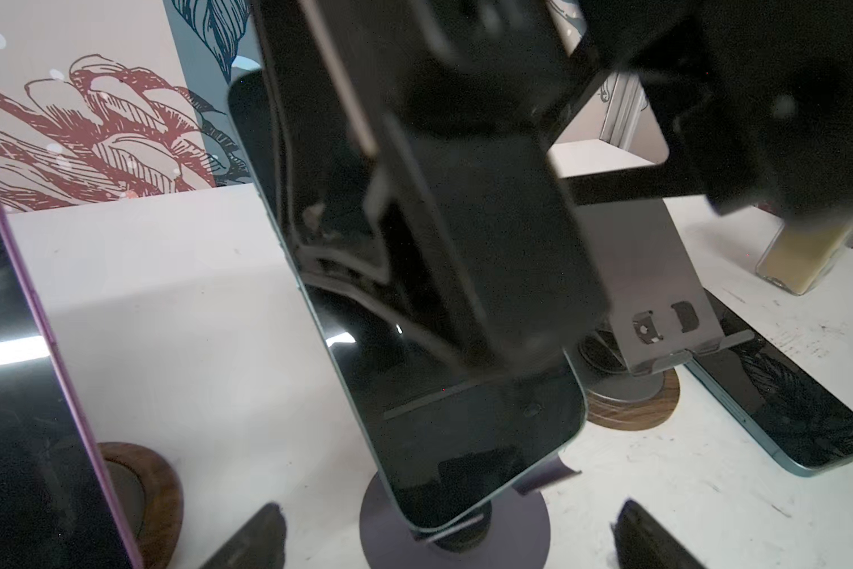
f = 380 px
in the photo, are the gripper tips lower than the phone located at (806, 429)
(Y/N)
Y
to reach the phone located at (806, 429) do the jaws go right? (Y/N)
Y
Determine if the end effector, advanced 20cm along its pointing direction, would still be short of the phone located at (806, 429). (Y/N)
N
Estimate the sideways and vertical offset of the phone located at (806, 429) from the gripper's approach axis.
right: 21.1cm, down: 7.6cm
